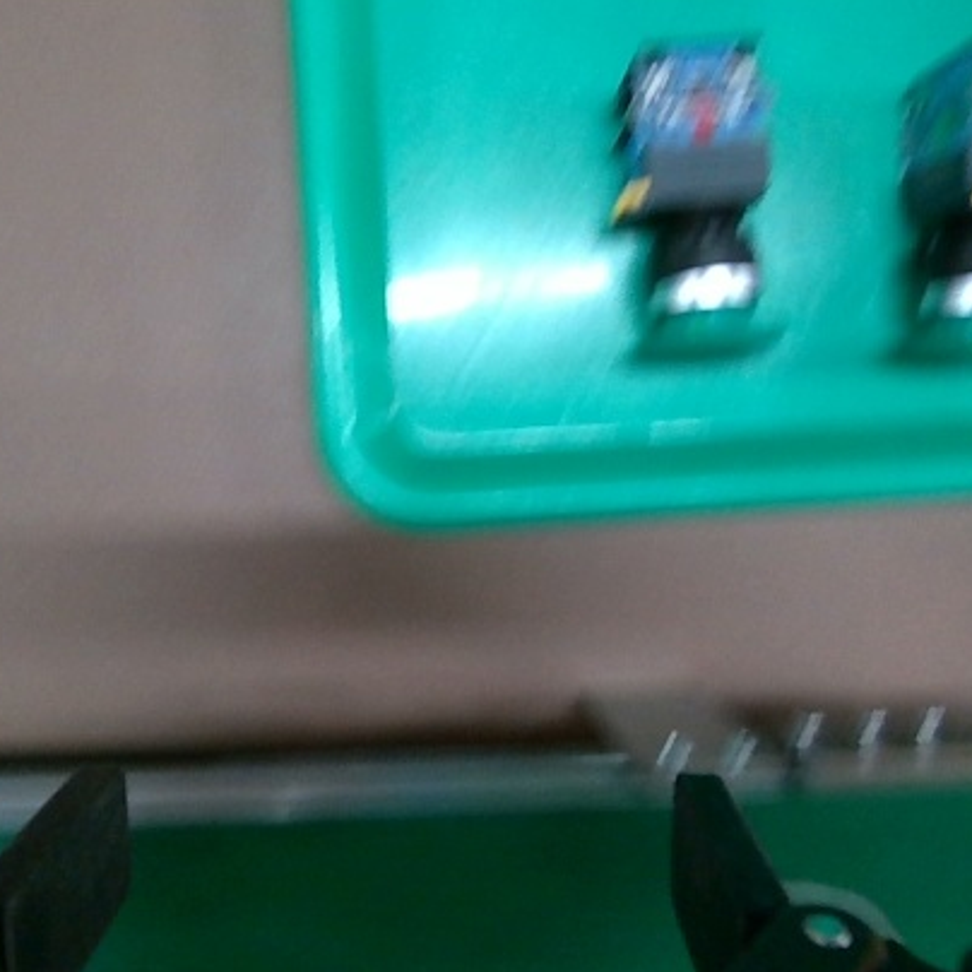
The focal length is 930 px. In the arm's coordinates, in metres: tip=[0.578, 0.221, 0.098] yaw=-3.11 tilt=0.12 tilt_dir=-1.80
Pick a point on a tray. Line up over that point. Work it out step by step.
Tray: at (472, 10)
Spot straight below the gripper: (418, 666)
Gap right in the picture ~ 0.018 m
Gap up in the picture ~ 0.187 m
Picture right, in the arm's axes = (cos(yaw), sin(yaw)) = (cos(-3.11), sin(-3.11)) = (-1.000, -0.032)
Picture up, in the arm's axes = (-sin(yaw), cos(yaw)) = (0.032, -1.000)
Move = gap right * picture right + gap up * picture up = 0.018 * (-1.000, -0.032) + 0.187 * (0.032, -1.000) = (-0.012, -0.188) m
Target = tip + move = (0.578, 0.221) + (-0.012, -0.188) = (0.566, 0.033) m
Length of the move = sqrt((-0.012)**2 + (-0.188)**2) = 0.188 m
Already lined up (within 0.02 m)? 0.188 >= 0.02, so no
